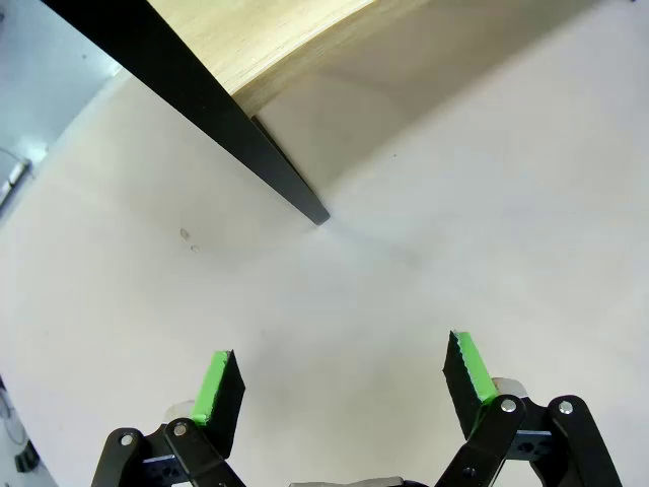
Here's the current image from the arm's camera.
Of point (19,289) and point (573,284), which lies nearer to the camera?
Point (573,284)
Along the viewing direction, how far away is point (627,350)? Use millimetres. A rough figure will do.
About 202 mm
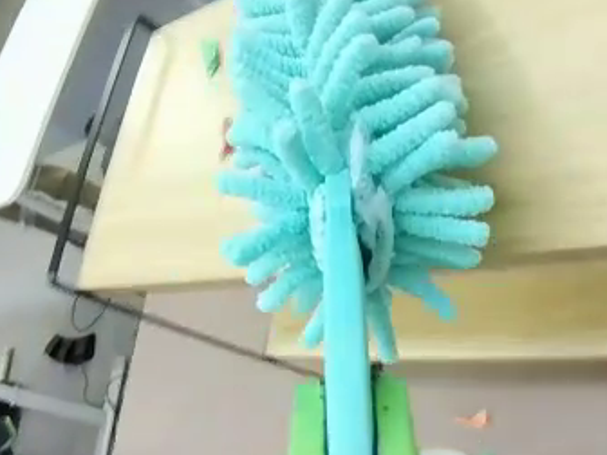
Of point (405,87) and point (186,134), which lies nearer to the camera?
Point (405,87)
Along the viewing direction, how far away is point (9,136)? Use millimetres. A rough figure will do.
About 1531 mm
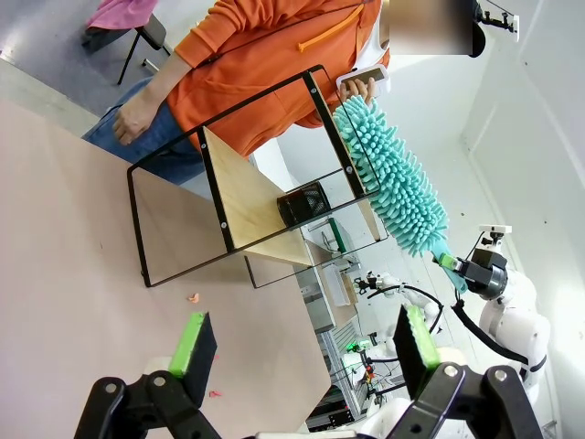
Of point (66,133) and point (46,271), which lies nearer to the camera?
Point (46,271)
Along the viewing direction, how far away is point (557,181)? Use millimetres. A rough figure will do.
About 1826 mm
